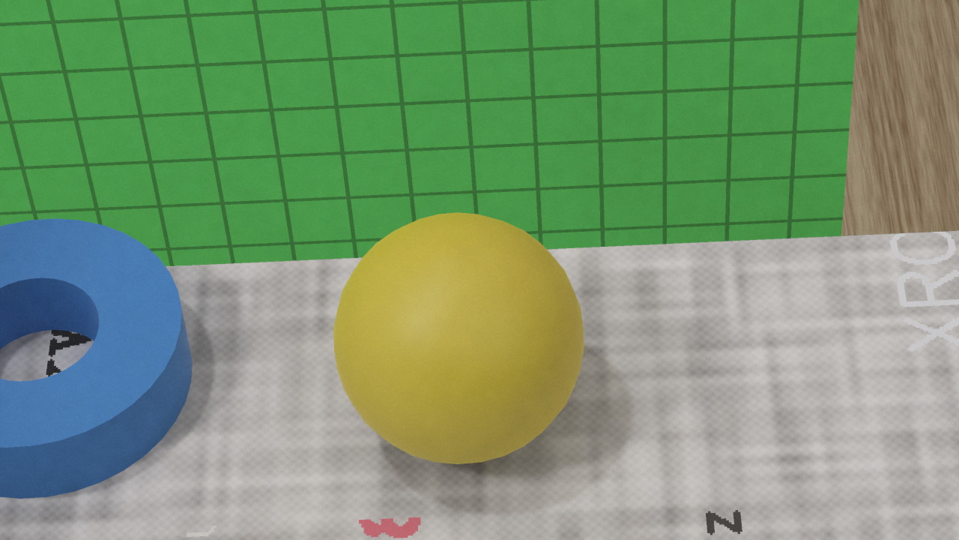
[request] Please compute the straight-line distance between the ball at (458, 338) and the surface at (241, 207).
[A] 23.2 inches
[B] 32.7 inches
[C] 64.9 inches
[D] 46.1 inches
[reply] [A] 23.2 inches
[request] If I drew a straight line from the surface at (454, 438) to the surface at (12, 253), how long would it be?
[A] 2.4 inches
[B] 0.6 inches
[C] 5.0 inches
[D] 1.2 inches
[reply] [C] 5.0 inches
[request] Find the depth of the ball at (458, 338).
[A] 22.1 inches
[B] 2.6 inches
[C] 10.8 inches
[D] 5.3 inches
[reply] [A] 22.1 inches
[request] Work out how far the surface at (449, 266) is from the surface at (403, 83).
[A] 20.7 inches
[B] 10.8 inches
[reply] [A] 20.7 inches
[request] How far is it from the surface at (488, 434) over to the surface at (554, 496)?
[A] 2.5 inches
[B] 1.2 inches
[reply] [B] 1.2 inches
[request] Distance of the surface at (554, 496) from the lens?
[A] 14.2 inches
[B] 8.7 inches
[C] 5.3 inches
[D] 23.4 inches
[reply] [D] 23.4 inches
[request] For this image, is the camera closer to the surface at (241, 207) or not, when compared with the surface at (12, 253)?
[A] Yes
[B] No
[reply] [B] No
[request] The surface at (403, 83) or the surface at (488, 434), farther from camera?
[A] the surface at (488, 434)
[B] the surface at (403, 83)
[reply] [B] the surface at (403, 83)
